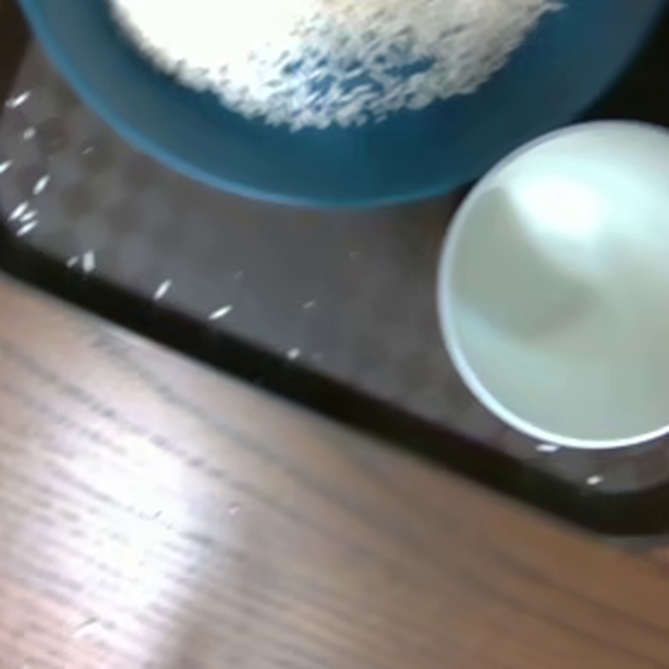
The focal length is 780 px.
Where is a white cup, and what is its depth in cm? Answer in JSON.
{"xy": [607, 279], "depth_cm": 25.6}
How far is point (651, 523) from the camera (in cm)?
25.8
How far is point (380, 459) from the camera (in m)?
0.27
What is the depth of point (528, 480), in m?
0.27
